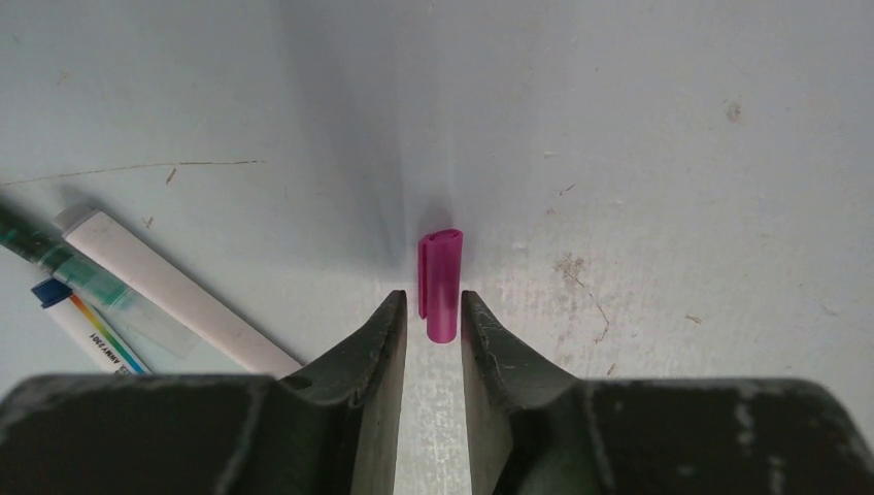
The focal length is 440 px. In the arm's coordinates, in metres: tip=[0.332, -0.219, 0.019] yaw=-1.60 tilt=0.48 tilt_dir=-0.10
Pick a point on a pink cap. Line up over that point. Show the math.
Pink cap: at (441, 242)
Spot straight below the gripper: (432, 294)
Gap right in the image ~ 0.003 m
Gap up in the image ~ 0.019 m
Image right, in the arm's axes = (cos(yaw), sin(yaw)) = (cos(-1.60), sin(-1.60)) = (-0.029, -1.000)
Image up, in the arm's axes = (-sin(yaw), cos(yaw)) = (1.000, -0.029)
Move = gap right * image right + gap up * image up = 0.003 * (-0.029, -1.000) + 0.019 * (1.000, -0.029) = (0.019, -0.004) m
Target = tip + move = (0.332, -0.219) + (0.019, -0.004) = (0.351, -0.223) m
Distance to move = sqrt(0.019**2 + (-0.004)**2) = 0.019 m
Lined up before moving (within 0.02 m)? 0.019 < 0.02, so yes
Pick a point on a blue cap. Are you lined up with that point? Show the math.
Blue cap: at (49, 291)
Spot straight below the gripper: (432, 294)
Gap right in the image ~ -0.129 m
Gap up in the image ~ 0.004 m
Image right, in the arm's axes = (cos(yaw), sin(yaw)) = (cos(-1.60), sin(-1.60)) = (-0.029, -1.000)
Image up, in the arm's axes = (-sin(yaw), cos(yaw)) = (1.000, -0.029)
Move = gap right * image right + gap up * image up = -0.129 * (-0.029, -1.000) + 0.004 * (1.000, -0.029) = (0.008, 0.129) m
Target = tip + move = (0.332, -0.219) + (0.008, 0.129) = (0.340, -0.090) m
Distance to move = sqrt(0.008**2 + 0.129**2) = 0.129 m
Lined up (within 0.02 m)? 0.129 >= 0.02, so no
